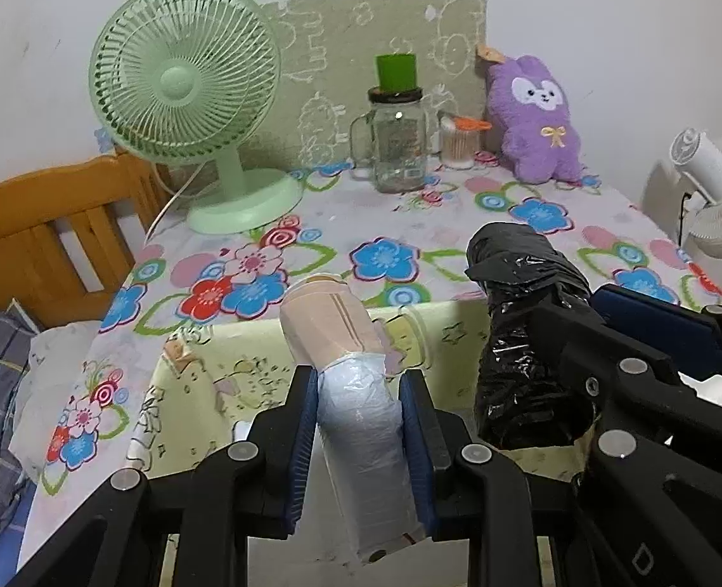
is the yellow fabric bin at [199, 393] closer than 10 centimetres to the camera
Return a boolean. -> false
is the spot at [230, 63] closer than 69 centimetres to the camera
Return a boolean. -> true
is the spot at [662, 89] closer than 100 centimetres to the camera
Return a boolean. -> true
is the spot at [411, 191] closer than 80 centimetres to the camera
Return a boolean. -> true
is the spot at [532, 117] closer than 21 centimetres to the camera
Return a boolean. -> false
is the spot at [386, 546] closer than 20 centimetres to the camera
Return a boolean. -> true
